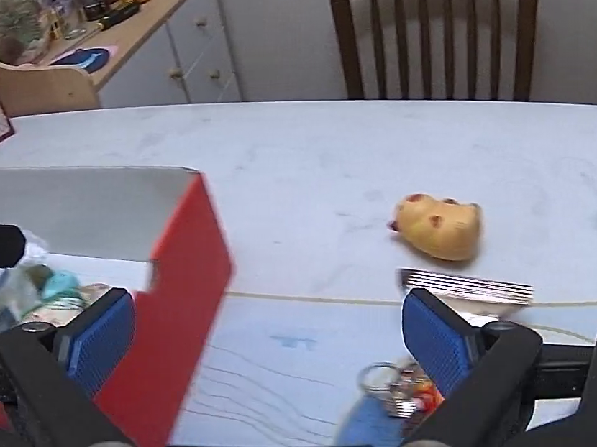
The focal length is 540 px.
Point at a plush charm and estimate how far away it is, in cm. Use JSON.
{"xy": [444, 229], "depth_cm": 40.3}
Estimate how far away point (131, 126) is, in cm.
71.8
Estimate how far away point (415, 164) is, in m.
0.541
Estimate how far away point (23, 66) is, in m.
0.877
